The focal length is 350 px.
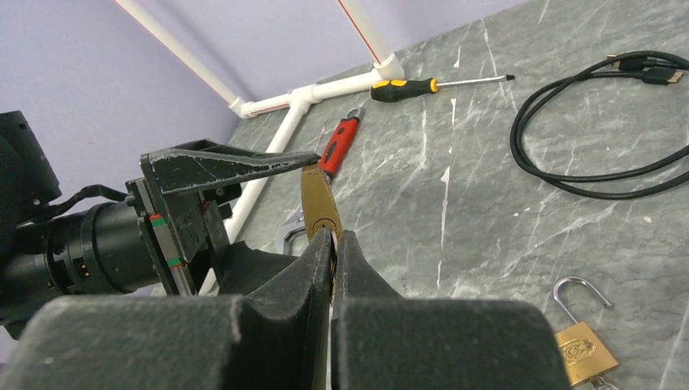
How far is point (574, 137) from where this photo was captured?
33.4 cm

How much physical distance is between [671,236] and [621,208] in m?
0.036

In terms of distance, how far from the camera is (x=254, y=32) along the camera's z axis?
647 mm

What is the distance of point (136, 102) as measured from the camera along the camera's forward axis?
638 mm

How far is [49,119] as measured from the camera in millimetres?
530

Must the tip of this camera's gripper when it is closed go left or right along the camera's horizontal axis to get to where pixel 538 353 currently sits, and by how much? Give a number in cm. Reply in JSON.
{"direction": "right", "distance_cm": 2.2}

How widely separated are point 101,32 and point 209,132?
24.7 centimetres

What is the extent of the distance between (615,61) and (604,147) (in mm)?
100

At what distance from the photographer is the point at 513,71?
1.395ft

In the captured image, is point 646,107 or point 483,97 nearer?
point 646,107

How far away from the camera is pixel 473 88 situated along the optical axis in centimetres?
44.6

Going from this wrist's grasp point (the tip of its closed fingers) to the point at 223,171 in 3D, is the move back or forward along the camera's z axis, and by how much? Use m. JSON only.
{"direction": "forward", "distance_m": 0.028}

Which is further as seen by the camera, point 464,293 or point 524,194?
point 524,194

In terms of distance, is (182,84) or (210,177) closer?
(210,177)

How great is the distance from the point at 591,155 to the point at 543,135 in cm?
5.0

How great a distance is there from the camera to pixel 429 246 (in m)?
0.353

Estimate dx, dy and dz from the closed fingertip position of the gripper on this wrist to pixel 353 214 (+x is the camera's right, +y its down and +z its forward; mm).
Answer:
(8, 7, 289)

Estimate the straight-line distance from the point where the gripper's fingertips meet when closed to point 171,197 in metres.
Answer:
0.096

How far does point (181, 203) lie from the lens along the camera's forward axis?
0.194 m

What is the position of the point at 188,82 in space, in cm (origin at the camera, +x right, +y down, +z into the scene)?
(-33.6, -22.9, 72.4)

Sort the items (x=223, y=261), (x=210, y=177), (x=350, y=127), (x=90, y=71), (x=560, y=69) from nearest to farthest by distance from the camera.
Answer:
1. (x=210, y=177)
2. (x=223, y=261)
3. (x=560, y=69)
4. (x=350, y=127)
5. (x=90, y=71)

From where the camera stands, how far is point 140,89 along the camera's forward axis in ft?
2.117

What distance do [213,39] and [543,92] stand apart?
23.62 inches

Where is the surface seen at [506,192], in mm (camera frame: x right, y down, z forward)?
(151, -1, 341)

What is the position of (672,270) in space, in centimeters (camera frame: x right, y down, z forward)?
(22.1, 5.3, 24.0)

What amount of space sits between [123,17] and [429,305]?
79.8 centimetres

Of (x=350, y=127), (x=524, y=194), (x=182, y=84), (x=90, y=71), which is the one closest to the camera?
(x=524, y=194)
